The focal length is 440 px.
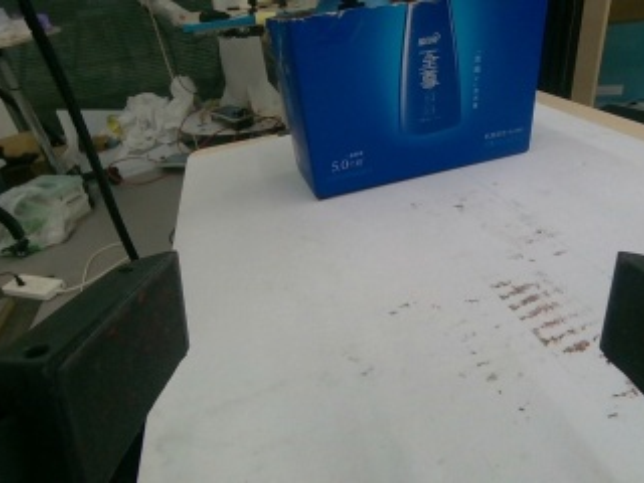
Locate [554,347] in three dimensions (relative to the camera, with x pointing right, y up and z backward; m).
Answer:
(0.133, -0.060, -0.240)

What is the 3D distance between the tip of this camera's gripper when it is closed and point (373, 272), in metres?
0.218

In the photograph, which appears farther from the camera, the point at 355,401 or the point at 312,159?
the point at 312,159

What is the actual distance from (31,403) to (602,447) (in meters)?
0.222

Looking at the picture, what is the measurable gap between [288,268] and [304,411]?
0.137m

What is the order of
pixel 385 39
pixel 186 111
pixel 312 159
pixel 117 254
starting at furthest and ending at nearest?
pixel 186 111 > pixel 117 254 > pixel 312 159 > pixel 385 39

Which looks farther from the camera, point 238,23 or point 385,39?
point 238,23

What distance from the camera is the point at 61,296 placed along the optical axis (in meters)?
1.634

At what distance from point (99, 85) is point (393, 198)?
11.031 feet

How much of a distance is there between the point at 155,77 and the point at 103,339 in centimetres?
354.7

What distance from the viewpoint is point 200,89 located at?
10.609 ft

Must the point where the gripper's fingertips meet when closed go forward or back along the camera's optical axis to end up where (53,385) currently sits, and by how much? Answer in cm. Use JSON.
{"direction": "back", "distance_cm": 5.6}

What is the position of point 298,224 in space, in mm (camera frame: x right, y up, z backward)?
(-21, 16, -409)

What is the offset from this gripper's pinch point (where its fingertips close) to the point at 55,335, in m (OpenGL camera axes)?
(-0.053, -0.004, 0.049)

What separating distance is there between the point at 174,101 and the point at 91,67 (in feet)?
2.330

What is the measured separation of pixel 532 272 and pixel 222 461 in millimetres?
230

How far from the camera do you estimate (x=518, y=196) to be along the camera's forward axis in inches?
15.50

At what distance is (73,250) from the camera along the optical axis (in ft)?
6.421

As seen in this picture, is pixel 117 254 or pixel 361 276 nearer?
pixel 361 276

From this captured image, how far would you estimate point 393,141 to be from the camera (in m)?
0.428

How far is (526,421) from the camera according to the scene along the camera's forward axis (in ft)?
0.674

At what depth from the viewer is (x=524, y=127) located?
1.495ft

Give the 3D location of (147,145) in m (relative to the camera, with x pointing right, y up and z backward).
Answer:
(-1.091, 0.602, -2.824)

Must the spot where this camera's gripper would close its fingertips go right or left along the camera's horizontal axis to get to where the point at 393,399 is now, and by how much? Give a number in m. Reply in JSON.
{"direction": "right", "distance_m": 0.022}

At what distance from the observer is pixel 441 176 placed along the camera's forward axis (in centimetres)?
45.2

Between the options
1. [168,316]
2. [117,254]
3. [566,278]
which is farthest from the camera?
[117,254]

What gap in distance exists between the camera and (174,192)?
2.384 m
